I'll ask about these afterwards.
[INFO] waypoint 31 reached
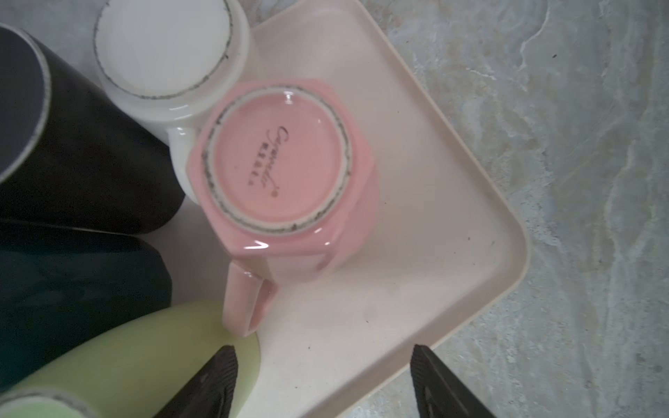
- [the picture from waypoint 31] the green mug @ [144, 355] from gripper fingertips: 7.4 cm
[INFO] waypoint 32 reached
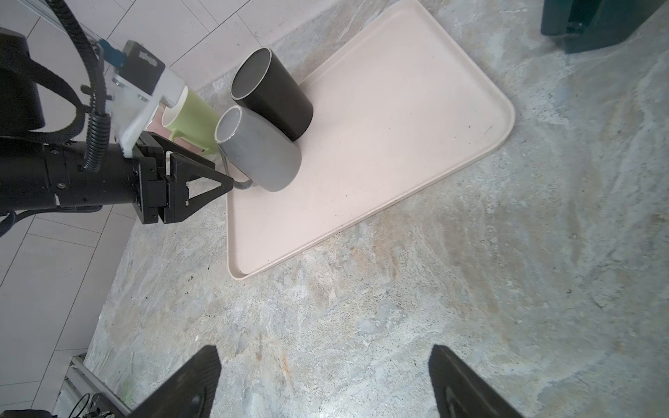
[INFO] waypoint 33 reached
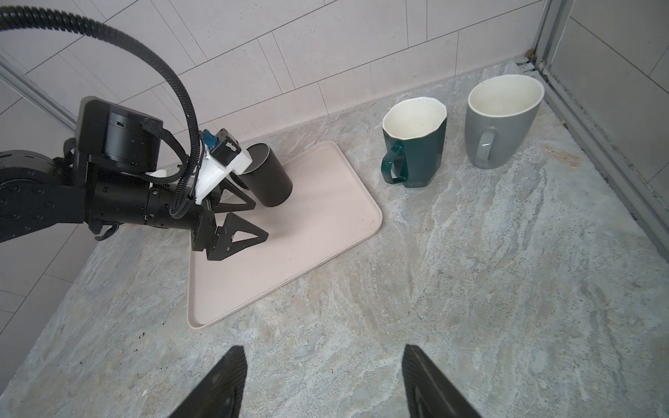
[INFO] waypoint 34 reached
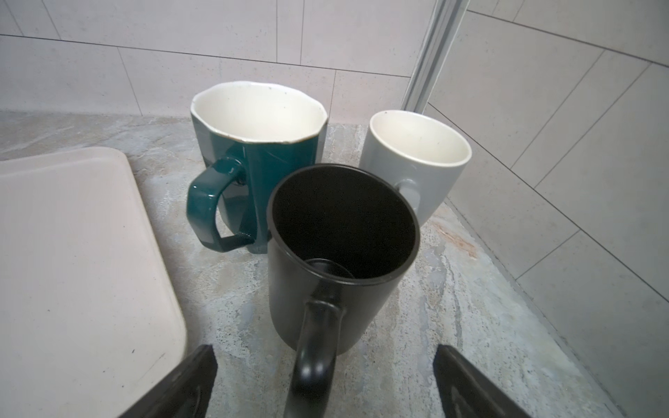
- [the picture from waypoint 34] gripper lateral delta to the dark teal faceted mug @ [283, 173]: left: 2.1 cm
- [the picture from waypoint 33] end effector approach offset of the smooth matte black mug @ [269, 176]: 38.3 cm
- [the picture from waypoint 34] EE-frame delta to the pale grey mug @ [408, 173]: right: 6.3 cm / up: 4.4 cm / forward: 9.9 cm
